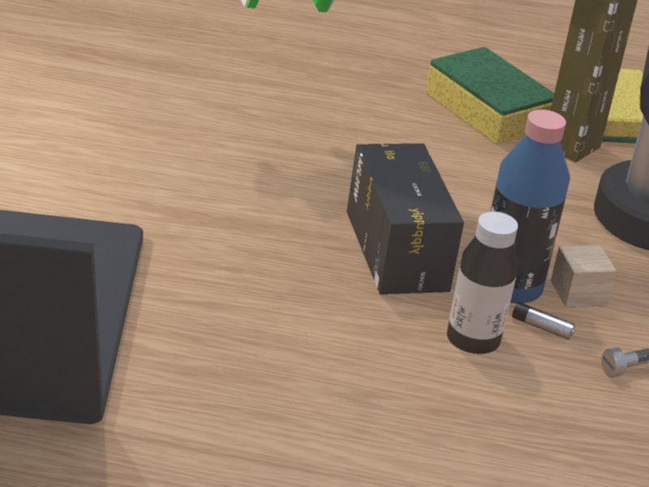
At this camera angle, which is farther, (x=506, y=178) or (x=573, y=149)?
(x=573, y=149)

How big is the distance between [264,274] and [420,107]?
0.343m

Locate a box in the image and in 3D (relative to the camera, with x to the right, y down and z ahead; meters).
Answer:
[404,218], at (0.064, -0.020, 1.226)

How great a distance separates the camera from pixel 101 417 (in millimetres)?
1079

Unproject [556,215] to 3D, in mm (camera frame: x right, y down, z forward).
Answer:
(187, -22, 1231)

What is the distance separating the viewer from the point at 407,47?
5.364ft

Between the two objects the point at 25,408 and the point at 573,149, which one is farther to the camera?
the point at 573,149

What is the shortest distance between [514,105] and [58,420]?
0.597 meters

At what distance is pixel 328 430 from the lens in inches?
43.80

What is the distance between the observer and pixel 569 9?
5.781ft

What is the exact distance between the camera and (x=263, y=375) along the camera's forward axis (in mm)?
1156

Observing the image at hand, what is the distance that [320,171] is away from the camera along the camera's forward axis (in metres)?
1.407

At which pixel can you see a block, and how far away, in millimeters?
(583,276), 1256 millimeters

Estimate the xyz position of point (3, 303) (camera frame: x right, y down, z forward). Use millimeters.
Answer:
(-200, 37, 953)

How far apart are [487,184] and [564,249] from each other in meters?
0.164

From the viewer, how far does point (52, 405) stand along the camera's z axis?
42.06 inches

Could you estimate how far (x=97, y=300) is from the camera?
1189 millimetres

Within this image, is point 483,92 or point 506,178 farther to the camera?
point 483,92
